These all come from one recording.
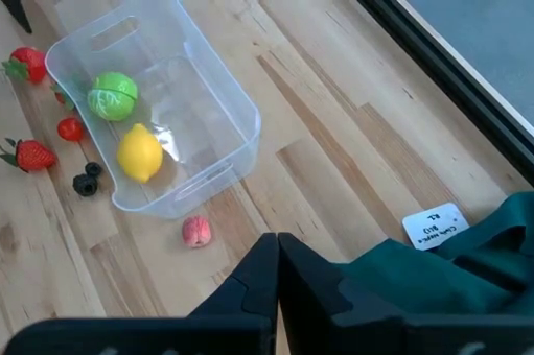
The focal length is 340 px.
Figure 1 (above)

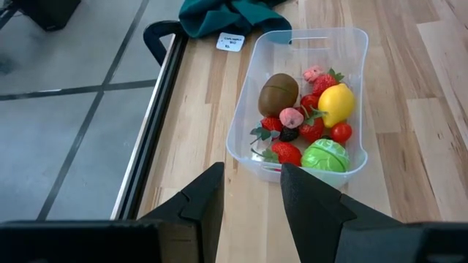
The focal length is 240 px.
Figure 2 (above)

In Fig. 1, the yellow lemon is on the left.
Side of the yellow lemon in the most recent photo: right.
